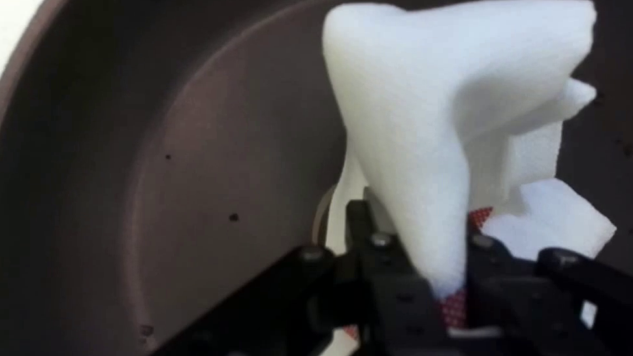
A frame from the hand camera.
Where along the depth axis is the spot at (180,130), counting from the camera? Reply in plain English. The depth is 225 mm.
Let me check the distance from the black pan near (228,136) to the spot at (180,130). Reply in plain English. The distance is about 23 mm.
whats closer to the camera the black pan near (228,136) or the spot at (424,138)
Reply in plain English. The spot at (424,138), by the look of it.
